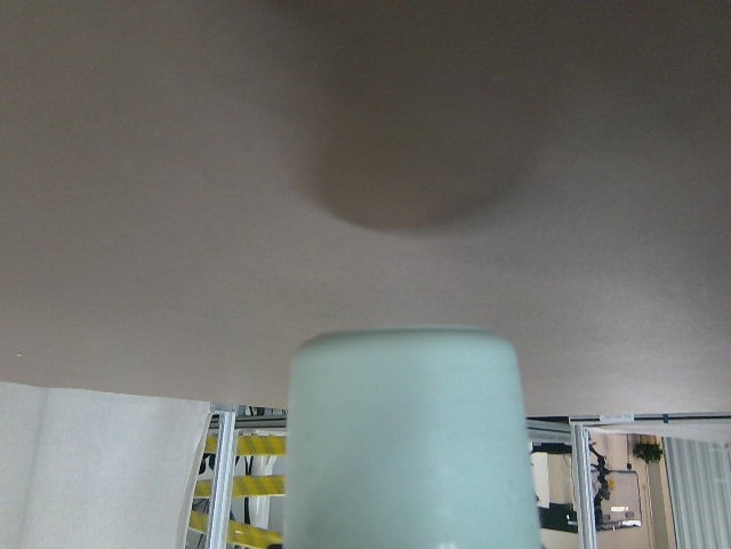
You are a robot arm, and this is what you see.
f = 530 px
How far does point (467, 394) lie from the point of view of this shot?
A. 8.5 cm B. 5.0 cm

A

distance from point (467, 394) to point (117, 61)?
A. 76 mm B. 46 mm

A

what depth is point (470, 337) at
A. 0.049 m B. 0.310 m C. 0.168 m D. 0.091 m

D

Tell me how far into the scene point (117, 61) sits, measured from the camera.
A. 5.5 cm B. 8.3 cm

B

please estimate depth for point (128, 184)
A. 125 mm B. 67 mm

A

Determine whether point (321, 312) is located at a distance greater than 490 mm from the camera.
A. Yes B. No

B

